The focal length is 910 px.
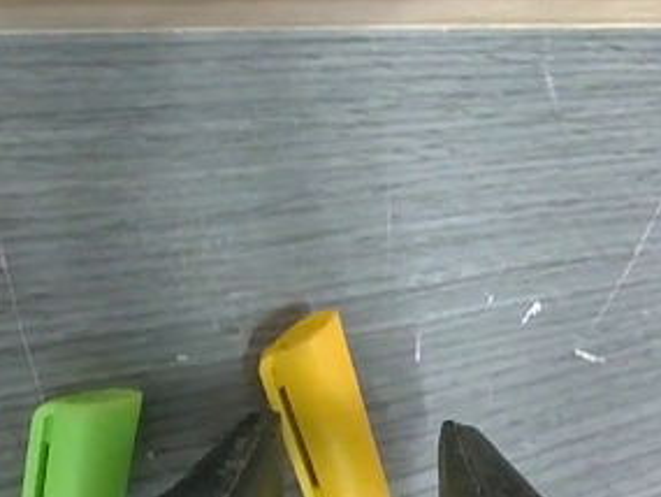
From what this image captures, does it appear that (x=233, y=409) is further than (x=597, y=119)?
No

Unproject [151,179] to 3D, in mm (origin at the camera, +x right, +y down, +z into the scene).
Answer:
(-27, -10, 141)

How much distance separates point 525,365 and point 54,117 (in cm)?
9.6

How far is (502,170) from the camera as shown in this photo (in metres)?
0.168

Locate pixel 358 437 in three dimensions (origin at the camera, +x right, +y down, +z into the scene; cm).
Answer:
(0.5, 3.1, 14.8)

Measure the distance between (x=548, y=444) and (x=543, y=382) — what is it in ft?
0.044

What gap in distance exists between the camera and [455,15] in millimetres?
143

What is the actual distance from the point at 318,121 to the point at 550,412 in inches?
2.95

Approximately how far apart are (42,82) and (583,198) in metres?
0.101

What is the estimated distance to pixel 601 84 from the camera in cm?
17.5

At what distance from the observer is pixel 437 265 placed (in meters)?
0.164

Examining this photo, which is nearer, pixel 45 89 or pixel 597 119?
pixel 45 89

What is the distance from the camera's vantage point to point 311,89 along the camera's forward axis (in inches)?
5.92

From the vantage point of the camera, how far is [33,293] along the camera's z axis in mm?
135

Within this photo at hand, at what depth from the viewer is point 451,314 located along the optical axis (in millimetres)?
166

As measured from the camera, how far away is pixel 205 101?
143 mm

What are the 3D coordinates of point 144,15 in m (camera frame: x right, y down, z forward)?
(-0.023, -0.029, 0.119)

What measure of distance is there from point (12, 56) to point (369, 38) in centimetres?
5.6

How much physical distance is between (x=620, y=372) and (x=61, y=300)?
0.112 metres

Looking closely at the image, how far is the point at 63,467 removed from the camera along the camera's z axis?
130 millimetres
